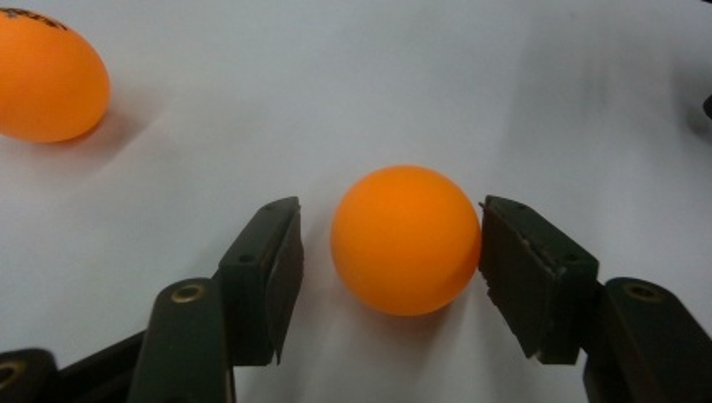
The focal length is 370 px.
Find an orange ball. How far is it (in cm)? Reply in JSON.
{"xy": [407, 237], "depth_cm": 8.2}
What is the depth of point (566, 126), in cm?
16.9
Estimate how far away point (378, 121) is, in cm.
15.5
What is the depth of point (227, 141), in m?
0.14
